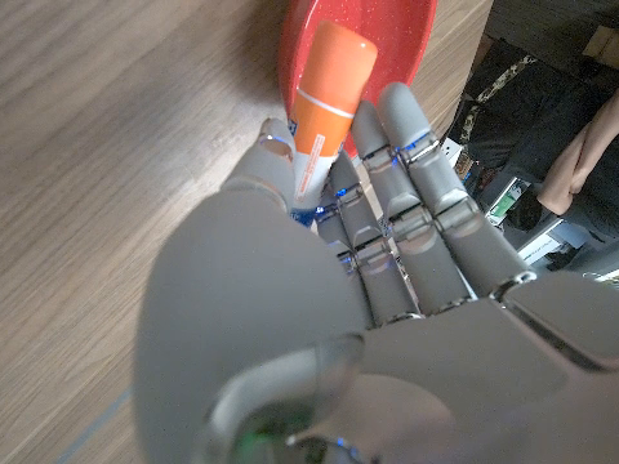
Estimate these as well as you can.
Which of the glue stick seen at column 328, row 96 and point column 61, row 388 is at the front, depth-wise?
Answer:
The glue stick seen at column 328, row 96 is closer.
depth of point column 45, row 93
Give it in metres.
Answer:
Point column 45, row 93 sits about 0.158 metres away.
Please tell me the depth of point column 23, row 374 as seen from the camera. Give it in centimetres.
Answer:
Looks like 24.9 centimetres.
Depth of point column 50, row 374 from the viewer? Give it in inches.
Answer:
Estimated at 10.6 inches.
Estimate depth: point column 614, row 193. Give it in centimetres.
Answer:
Close to 108.2 centimetres.
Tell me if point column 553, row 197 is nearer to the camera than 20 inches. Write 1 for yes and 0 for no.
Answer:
0
